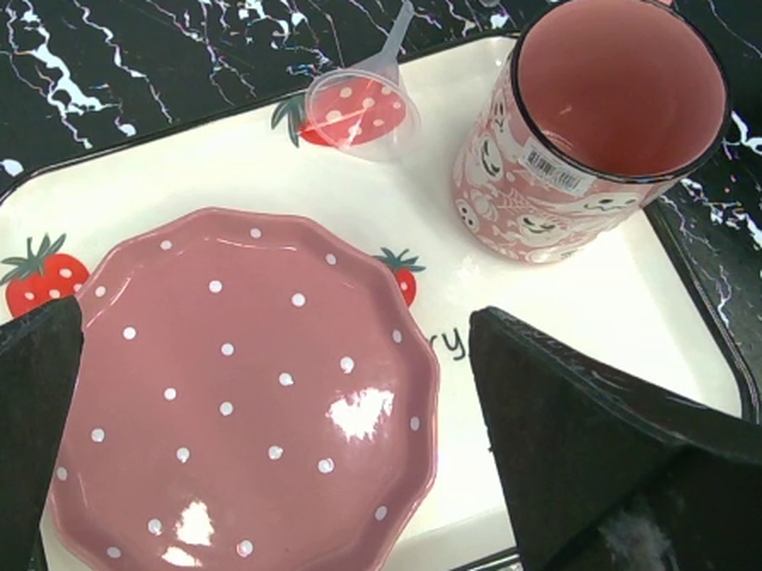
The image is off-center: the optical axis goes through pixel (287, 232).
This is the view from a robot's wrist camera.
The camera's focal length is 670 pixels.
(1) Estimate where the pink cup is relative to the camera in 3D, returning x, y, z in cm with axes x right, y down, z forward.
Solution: 15.4, -6.0, 31.7
